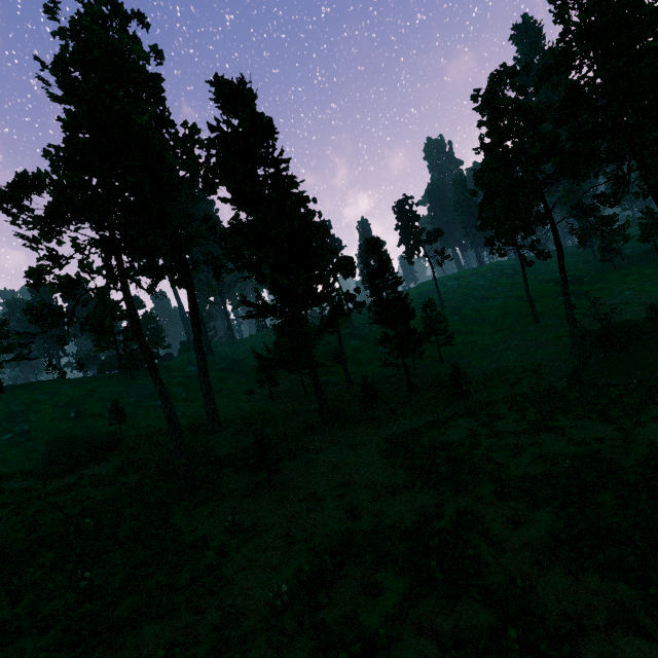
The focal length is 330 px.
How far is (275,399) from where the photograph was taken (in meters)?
43.2

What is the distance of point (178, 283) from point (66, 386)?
130ft

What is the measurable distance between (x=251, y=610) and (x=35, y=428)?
125 feet

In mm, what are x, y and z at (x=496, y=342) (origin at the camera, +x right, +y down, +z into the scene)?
(23899, 1985, 47062)

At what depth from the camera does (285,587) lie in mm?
10594

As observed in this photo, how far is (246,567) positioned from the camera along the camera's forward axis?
43.0 feet

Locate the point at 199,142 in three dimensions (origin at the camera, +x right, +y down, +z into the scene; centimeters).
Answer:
(-1164, -1683, 2967)

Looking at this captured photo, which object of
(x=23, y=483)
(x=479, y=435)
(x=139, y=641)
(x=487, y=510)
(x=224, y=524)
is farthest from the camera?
(x=23, y=483)

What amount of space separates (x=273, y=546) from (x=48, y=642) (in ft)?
24.7

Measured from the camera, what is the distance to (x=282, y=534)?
48.5ft

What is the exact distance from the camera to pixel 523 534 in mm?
11438

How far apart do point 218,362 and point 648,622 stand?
204 feet

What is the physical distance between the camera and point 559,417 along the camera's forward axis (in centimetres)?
2075

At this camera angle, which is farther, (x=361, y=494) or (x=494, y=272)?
(x=494, y=272)

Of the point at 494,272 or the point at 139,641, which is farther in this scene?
the point at 494,272

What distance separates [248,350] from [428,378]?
44784mm

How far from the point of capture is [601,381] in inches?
930

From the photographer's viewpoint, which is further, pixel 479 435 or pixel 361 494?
pixel 479 435

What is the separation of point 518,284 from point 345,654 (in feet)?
243

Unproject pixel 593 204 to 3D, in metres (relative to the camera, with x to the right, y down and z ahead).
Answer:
(26.58, -12.54, 33.03)

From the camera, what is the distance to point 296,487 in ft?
61.8

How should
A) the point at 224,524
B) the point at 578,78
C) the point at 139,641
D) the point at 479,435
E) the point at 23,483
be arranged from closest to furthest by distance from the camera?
the point at 139,641
the point at 224,524
the point at 479,435
the point at 23,483
the point at 578,78

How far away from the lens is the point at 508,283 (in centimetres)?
7088
